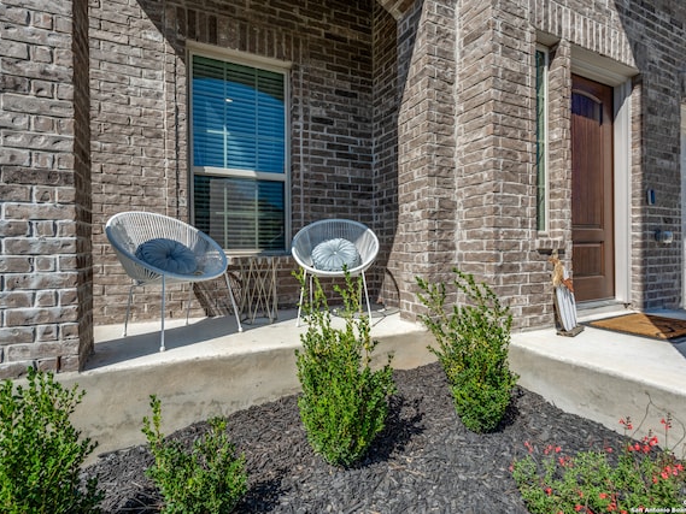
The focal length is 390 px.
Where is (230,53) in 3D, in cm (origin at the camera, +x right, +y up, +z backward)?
(-100, 183, -350)

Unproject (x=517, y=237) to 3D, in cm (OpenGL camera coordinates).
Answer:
(128, 14, -282)

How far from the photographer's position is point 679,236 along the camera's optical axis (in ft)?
13.1

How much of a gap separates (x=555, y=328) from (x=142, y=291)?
3261mm

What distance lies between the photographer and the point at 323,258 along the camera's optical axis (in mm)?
3153

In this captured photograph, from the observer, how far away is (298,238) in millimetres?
3218

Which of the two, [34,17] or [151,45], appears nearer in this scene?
[34,17]

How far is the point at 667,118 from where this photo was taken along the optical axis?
3.84 metres

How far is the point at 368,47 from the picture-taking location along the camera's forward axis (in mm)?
4063

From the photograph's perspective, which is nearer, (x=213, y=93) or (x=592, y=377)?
(x=592, y=377)

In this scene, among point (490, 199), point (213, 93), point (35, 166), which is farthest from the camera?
point (213, 93)

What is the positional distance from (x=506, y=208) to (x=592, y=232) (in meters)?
1.41

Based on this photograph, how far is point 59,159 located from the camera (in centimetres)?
191

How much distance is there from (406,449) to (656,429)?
3.95ft

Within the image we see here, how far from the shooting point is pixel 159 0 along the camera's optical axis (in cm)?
319

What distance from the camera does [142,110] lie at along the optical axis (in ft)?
10.4

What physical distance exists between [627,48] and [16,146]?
467 centimetres

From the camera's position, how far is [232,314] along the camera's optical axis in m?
3.48

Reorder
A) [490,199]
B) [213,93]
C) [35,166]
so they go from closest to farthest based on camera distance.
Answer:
[35,166], [490,199], [213,93]

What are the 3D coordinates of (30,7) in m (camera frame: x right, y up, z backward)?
(-1.48, 1.18, -1.86)

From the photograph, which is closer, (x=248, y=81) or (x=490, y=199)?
(x=490, y=199)

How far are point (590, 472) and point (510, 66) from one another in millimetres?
2581

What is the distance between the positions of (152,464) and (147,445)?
186mm
